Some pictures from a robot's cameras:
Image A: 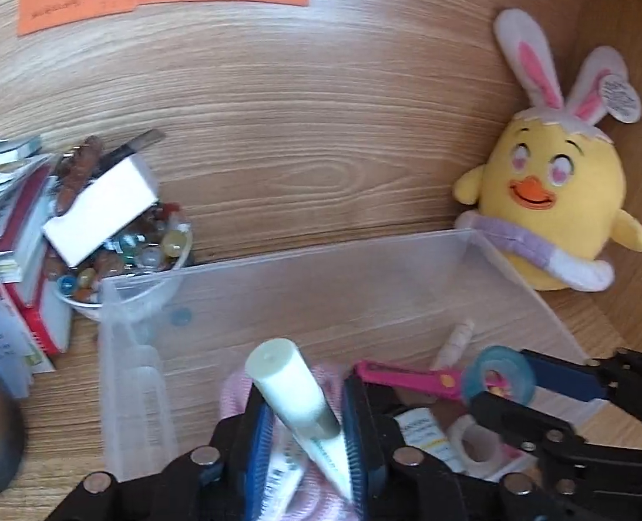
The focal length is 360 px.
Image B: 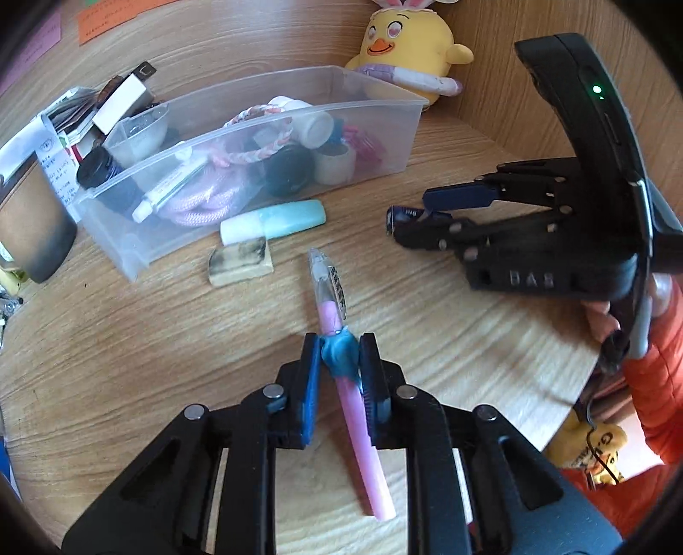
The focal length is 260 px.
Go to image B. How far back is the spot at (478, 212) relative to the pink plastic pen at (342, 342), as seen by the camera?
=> That's about 3.2 inches.
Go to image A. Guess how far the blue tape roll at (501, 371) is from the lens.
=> The depth is 6.6 inches.
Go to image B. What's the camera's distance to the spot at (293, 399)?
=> Estimated at 3.0 inches.
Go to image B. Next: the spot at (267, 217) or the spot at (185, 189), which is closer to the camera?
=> The spot at (185, 189) is closest.
